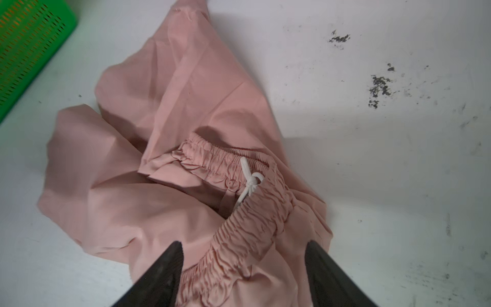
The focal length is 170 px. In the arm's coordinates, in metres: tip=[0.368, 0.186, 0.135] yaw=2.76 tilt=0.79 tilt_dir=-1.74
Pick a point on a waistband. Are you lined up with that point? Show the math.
Waistband: at (249, 220)
Going straight down, the gripper lands at: (254, 236)
Error right in the picture ≈ -0.003 m
Error up in the picture ≈ 0.011 m
Picture right, in the arm's axes = (cos(yaw), sin(yaw)) = (cos(2.76), sin(2.76)) = (-0.928, 0.372)
Picture up, in the arm's axes = (-sin(yaw), cos(yaw)) = (-0.372, -0.928)
Move = error right · picture right + error up · picture up = -0.003 · (-0.928, 0.372) + 0.011 · (-0.372, -0.928) = (-0.001, -0.011) m
Target = tip + move = (0.368, 0.186) + (-0.001, -0.011) = (0.367, 0.175) m
Length of the move = √((-0.001)² + (-0.011)²) = 0.011 m
Lined up (within 0.02 m)? 0.011 < 0.02, so yes
